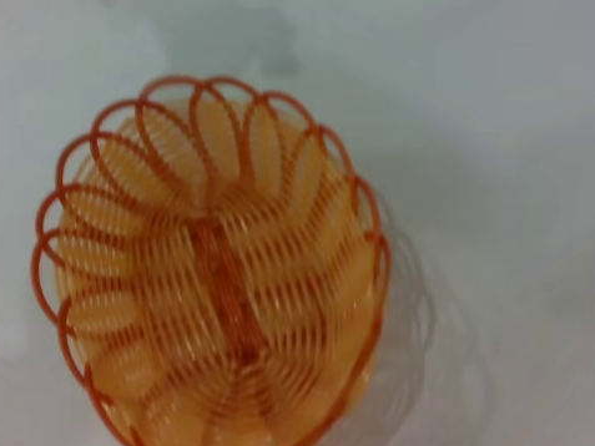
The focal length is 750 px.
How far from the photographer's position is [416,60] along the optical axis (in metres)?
0.41

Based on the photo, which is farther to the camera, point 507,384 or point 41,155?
point 41,155

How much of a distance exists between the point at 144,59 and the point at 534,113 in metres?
0.22

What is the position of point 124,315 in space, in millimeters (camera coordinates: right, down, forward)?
(-71, 38, 305)

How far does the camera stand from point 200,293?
0.31 meters

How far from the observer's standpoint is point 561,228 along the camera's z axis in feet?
1.12

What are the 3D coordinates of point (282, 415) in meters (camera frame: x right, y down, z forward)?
(-0.005, 0.071, 0.276)

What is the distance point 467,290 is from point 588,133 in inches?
4.11

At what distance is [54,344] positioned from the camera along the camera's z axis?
34.4 centimetres

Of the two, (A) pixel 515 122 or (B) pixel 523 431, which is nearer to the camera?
(B) pixel 523 431

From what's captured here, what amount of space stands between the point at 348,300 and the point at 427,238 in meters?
0.07

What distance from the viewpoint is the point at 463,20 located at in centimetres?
42.3

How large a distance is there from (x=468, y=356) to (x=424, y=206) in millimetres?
80

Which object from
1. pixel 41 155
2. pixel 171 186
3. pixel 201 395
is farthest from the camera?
pixel 41 155

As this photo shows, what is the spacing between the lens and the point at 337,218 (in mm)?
310

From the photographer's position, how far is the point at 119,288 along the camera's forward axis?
0.31m

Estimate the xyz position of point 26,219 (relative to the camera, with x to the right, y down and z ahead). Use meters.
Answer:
(-0.140, -0.002, 0.387)

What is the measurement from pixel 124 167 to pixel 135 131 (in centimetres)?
1.7

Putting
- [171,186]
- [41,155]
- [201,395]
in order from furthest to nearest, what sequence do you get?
[41,155], [171,186], [201,395]

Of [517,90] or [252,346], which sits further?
[517,90]

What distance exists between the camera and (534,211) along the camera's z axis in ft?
1.15

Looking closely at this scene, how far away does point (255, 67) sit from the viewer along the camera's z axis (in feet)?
1.40

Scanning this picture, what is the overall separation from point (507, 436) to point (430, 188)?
12.4 cm
